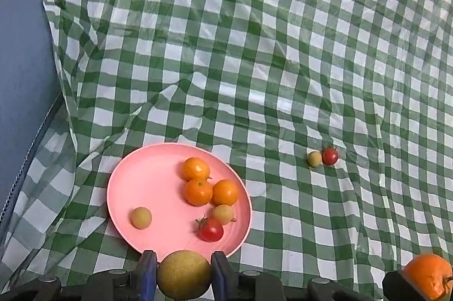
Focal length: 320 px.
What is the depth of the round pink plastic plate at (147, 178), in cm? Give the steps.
Physical size ≈ 19.9 cm
Opposite edges: (107, 203), (249, 198)
Apparent size = sqrt((249 - 107)^2 + (203 - 198)^2) = 142 px
Distance from the camera = focal length * physical size / apparent size = 320 * 19.9 / 142 = 44.8 cm
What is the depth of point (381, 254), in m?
0.456
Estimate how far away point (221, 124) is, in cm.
56.2
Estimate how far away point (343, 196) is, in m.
0.517
